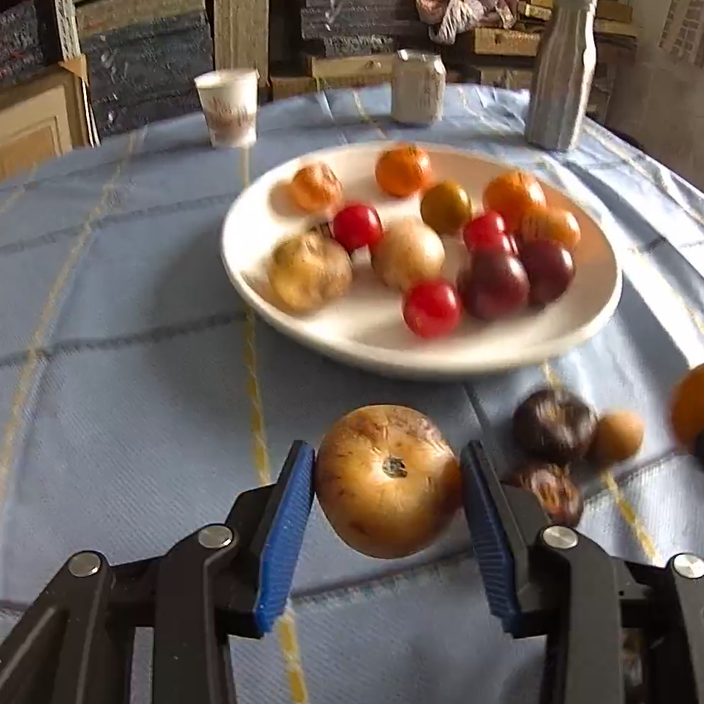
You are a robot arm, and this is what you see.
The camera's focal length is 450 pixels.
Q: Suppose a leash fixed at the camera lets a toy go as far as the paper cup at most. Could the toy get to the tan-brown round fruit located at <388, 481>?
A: yes
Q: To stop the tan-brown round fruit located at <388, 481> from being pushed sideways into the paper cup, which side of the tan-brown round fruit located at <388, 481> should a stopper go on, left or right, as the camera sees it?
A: left
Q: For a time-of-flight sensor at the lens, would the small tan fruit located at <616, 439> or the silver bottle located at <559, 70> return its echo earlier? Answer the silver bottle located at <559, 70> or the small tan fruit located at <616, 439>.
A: the small tan fruit
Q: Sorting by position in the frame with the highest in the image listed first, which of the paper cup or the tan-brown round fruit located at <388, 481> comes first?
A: the paper cup
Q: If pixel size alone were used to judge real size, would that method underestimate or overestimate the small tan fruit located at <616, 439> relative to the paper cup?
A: overestimate
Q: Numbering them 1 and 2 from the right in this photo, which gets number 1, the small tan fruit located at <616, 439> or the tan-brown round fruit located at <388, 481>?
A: the small tan fruit
